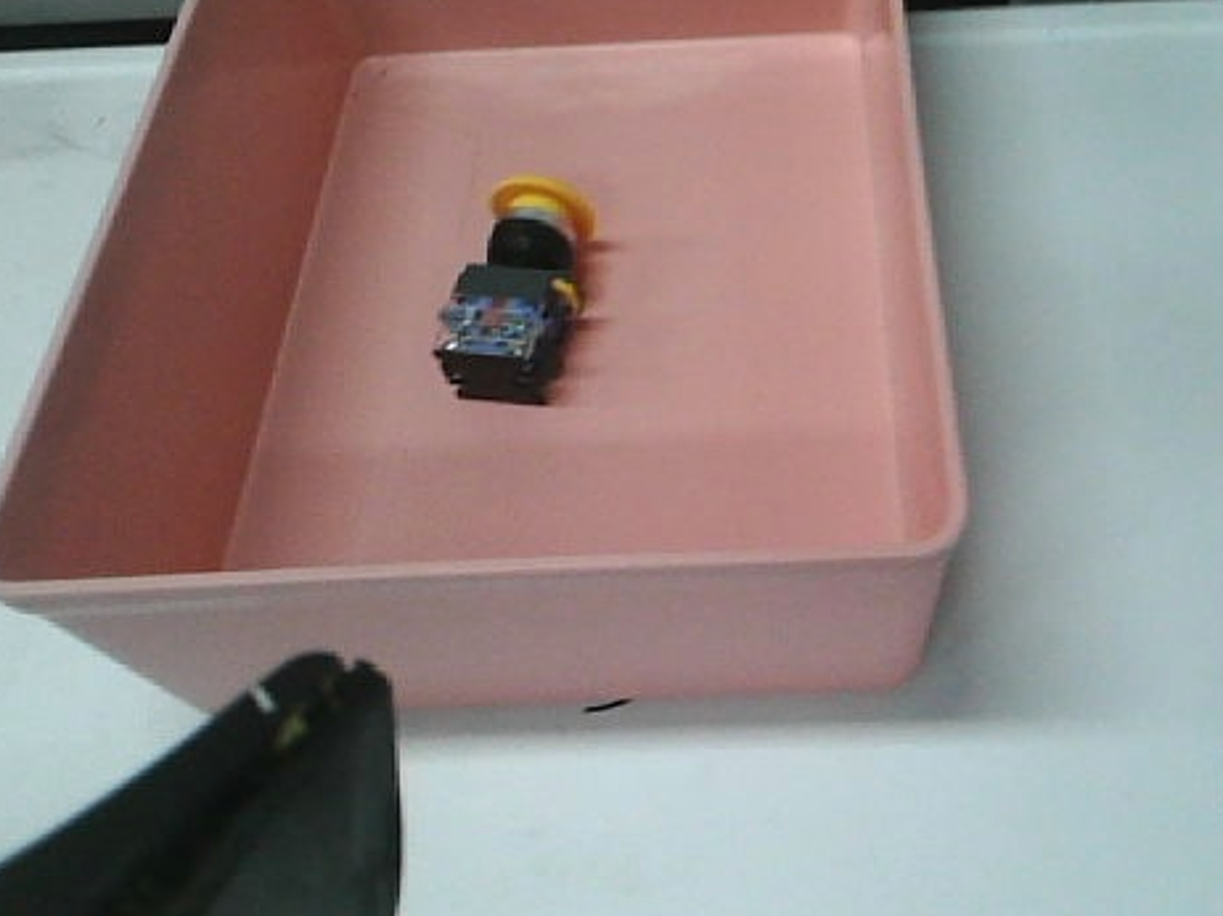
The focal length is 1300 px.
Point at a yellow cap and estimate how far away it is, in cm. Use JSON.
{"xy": [520, 191], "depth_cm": 46.5}
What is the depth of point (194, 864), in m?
0.08
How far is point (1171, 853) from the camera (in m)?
0.35
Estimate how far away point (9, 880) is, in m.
0.08
